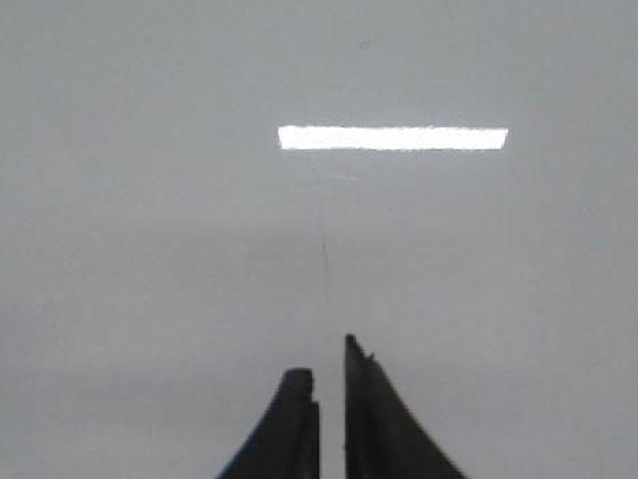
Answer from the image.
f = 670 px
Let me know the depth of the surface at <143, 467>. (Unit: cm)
It's roughly 33.0 cm from the lens.

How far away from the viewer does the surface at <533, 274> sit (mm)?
Its depth is about 305 mm.

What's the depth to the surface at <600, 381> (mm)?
Depth: 309 mm.

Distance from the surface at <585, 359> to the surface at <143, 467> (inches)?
They're about 8.4 in apart.

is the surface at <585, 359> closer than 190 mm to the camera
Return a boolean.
false

